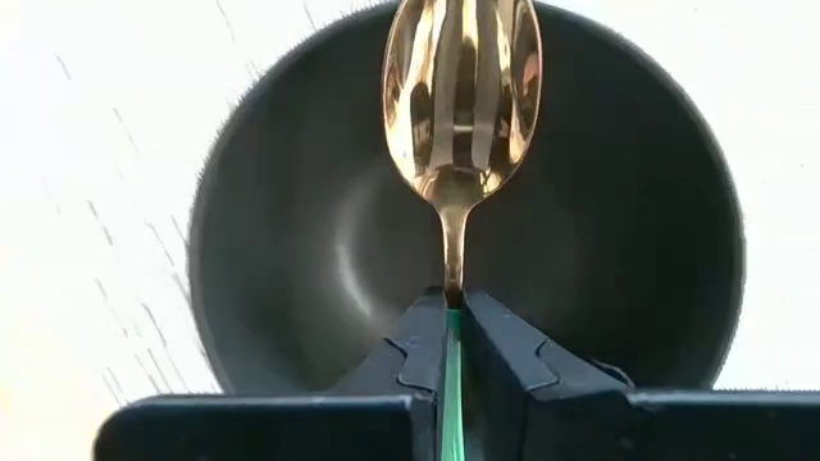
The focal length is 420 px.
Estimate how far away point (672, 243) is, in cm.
12.6
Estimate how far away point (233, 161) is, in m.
0.120
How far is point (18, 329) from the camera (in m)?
0.209
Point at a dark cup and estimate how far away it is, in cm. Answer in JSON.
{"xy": [605, 238], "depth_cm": 15.1}
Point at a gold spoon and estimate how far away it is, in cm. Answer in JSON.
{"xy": [463, 56], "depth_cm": 9.1}
